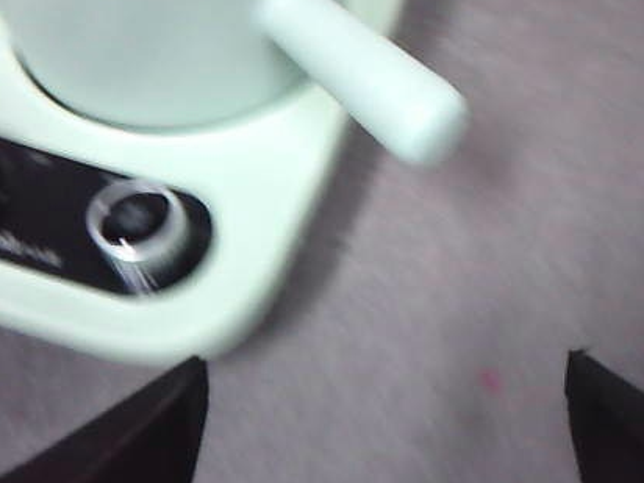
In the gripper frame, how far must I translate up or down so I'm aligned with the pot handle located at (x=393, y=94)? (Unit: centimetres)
up by 2.1 centimetres
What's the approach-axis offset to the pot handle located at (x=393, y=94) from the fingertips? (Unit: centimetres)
13.4 centimetres
